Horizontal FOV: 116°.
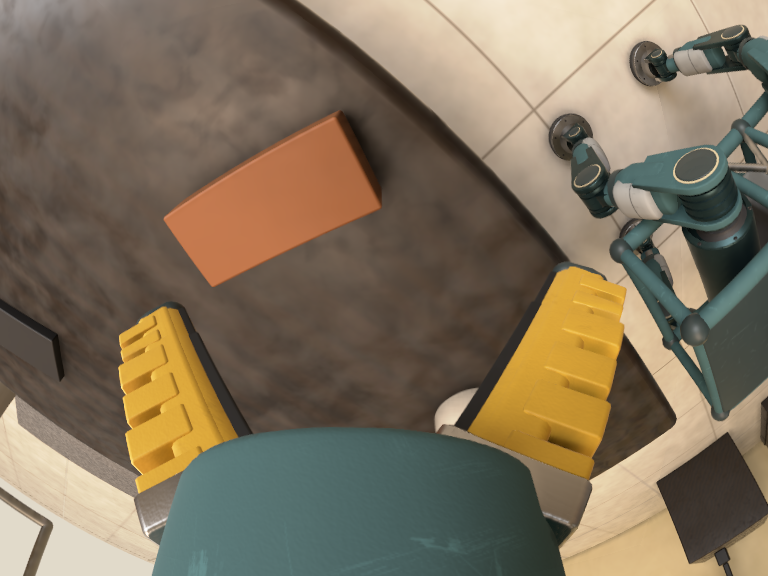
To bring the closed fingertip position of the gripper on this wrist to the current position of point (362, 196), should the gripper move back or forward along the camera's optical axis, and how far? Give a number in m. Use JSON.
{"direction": "forward", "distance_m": 0.093}

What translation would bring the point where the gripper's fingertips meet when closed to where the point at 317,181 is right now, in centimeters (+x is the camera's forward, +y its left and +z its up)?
(8.8, 3.1, 7.1)

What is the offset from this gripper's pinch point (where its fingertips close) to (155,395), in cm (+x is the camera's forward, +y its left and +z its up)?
(-4.4, 4.6, -1.4)

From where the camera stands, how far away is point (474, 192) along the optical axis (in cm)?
24.6

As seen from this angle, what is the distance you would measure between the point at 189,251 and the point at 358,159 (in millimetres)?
126

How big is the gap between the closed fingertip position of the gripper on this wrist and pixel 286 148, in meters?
0.125

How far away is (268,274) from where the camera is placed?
0.915ft

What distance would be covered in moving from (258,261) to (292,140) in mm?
81

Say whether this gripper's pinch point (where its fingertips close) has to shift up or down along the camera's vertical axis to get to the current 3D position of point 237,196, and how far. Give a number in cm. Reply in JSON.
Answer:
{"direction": "up", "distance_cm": 6.5}

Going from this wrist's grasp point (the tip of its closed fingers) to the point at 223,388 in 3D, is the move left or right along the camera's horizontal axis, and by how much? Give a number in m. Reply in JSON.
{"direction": "left", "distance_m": 0.030}

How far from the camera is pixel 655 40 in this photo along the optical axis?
52.3 cm

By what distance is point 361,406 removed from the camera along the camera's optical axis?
0.364m

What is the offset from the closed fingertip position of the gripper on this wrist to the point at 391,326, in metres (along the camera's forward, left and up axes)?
(0.190, -0.012, -0.021)

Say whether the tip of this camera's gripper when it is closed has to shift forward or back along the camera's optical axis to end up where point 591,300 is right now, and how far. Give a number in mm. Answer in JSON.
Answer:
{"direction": "back", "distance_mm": 31}

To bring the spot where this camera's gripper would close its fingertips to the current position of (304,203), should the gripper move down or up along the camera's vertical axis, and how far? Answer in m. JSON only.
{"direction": "up", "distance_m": 0.060}

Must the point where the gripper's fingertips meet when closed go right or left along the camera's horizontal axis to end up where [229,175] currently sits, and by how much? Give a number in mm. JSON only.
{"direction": "left", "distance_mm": 84}

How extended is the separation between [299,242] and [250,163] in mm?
57

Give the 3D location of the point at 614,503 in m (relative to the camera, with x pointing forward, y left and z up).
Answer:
(1.728, -1.384, -1.294)

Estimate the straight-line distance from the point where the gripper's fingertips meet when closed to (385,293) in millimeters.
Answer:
173

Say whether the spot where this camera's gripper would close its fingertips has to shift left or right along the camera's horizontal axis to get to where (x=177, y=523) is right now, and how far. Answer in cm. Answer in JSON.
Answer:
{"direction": "left", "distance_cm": 2.2}
